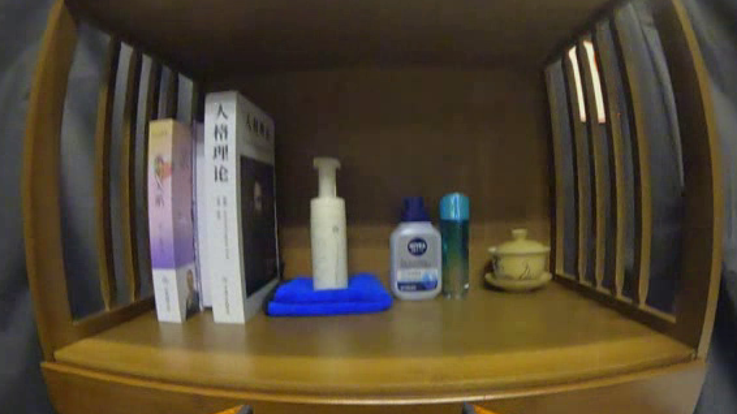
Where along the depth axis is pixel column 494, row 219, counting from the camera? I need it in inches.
about 23.3in
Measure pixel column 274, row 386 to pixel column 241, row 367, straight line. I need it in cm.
about 4.2cm
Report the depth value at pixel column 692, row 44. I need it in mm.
about 250mm
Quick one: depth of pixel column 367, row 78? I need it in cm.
about 61.4cm
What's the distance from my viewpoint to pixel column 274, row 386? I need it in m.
about 0.252m
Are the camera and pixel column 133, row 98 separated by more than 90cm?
no
